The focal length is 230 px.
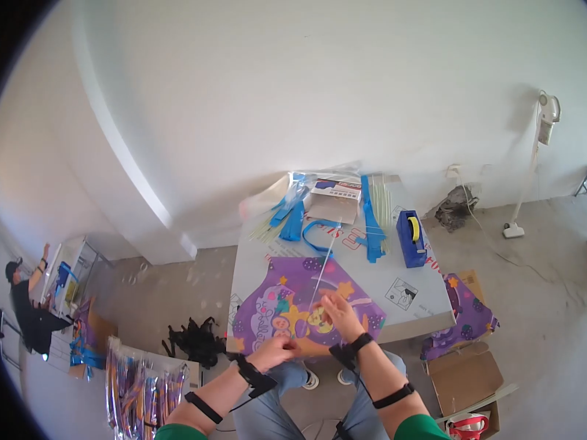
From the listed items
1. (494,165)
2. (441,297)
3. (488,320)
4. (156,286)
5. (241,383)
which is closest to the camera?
(241,383)

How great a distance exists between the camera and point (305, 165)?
1.04m

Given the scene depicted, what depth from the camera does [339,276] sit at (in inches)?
29.86

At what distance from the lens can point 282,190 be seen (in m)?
1.05

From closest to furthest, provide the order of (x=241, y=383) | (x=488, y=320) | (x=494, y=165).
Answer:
(x=241, y=383)
(x=488, y=320)
(x=494, y=165)

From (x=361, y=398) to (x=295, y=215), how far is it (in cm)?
73.1

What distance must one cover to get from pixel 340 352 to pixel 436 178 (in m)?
1.09

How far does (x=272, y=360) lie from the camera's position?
16.00 inches

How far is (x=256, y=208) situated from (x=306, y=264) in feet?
1.21

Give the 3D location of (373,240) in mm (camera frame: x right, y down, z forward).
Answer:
(299, 77, 809)

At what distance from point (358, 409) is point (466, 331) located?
2.278ft

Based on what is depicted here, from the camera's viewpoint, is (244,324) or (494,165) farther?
(494,165)

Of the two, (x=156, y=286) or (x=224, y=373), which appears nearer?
(x=224, y=373)

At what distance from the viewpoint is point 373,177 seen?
105.0cm

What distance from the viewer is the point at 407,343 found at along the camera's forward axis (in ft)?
2.92

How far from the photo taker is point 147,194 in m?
1.07

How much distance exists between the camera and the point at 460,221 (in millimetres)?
1241

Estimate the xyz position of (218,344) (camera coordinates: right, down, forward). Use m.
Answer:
(-0.425, 0.666, 1.049)

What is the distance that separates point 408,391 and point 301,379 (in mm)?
610

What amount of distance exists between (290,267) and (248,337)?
0.29 meters

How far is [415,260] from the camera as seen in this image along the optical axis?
0.69m

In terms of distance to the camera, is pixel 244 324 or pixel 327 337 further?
pixel 244 324

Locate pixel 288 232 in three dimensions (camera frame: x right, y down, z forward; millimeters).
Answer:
(-20, 51, 899)
